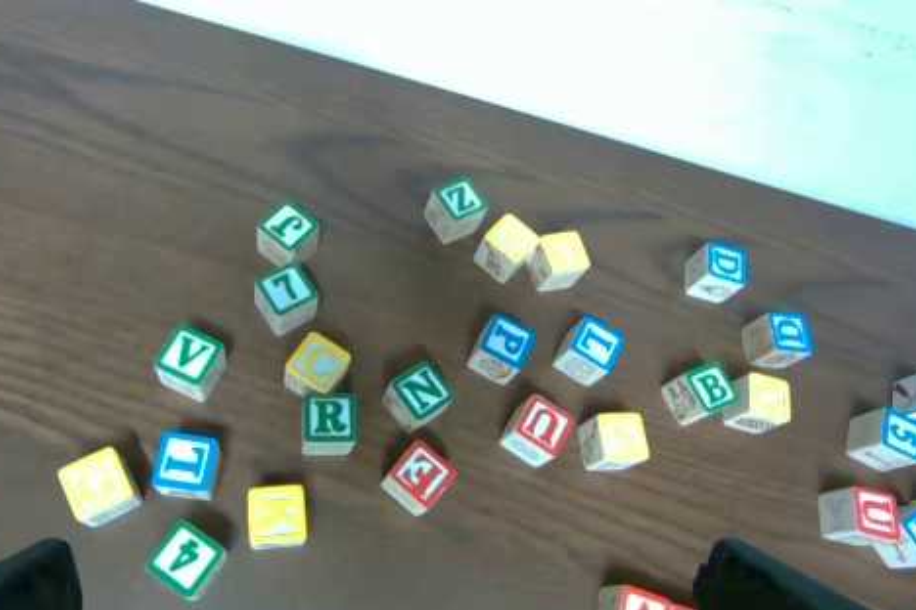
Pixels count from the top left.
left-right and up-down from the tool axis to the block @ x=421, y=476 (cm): right 2.1 and down 15.1
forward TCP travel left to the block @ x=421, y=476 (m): 0.224
